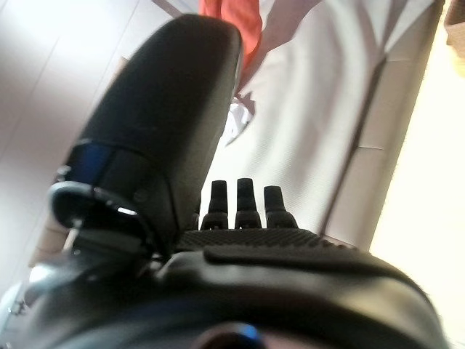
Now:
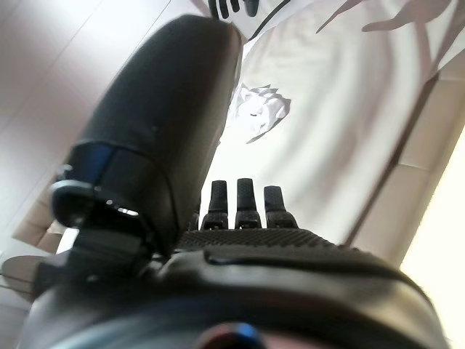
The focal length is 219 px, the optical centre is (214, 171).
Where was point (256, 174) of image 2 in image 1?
[234, 176]
